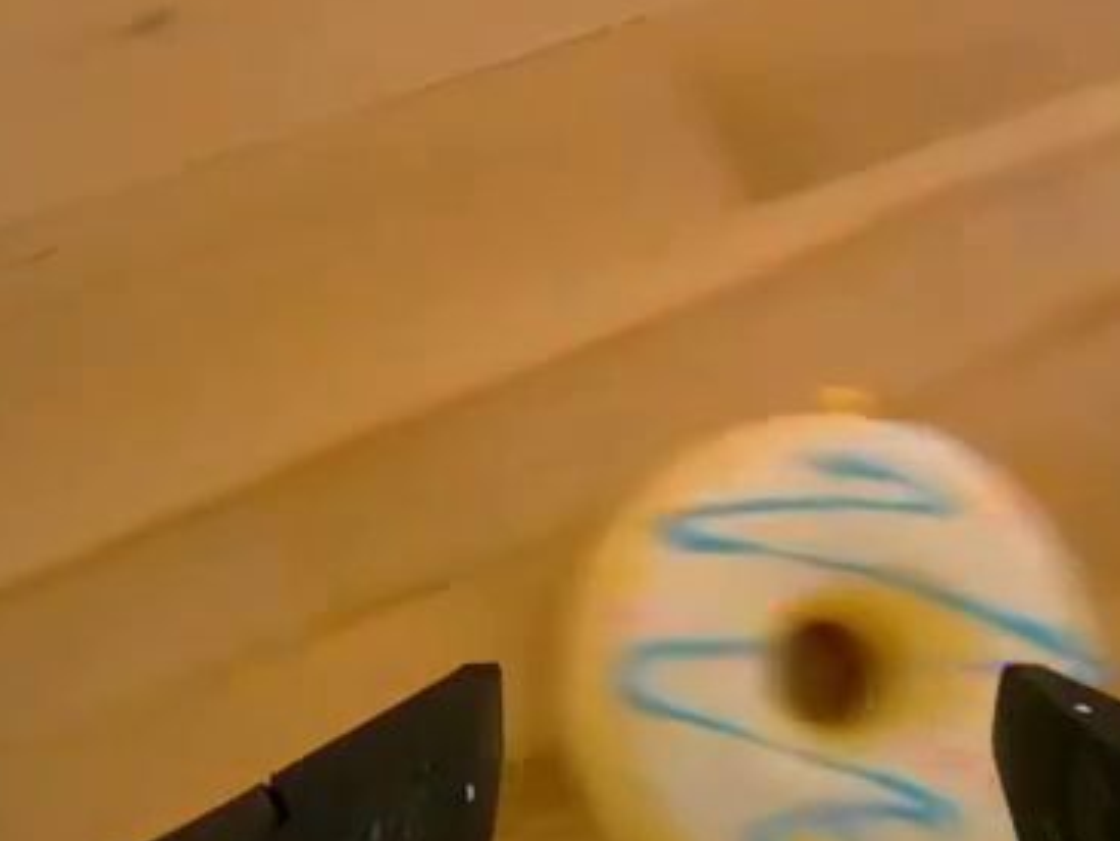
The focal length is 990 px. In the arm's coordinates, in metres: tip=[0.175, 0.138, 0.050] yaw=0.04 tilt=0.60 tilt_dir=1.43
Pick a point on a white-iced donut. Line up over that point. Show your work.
White-iced donut: at (836, 539)
Where the gripper would land: (673, 724)
Gap right in the image ≈ 0.026 m
Gap up in the image ≈ 0.028 m
Image right, in the arm's axes = (cos(yaw), sin(yaw)) = (cos(0.04), sin(0.04)) = (0.999, 0.040)
Image up, in the arm's axes = (-sin(yaw), cos(yaw)) = (-0.040, 0.999)
Move = gap right × image right + gap up × image up = 0.026 × (0.999, 0.040) + 0.028 × (-0.040, 0.999) = (0.025, 0.029) m
Goal = tip + move = (0.175, 0.138) + (0.025, 0.029) = (0.200, 0.167) m
Length of the move = √(0.025² + 0.029²) = 0.038 m
Lined up already (within 0.02 m)? 0.038 ≥ 0.02, so no
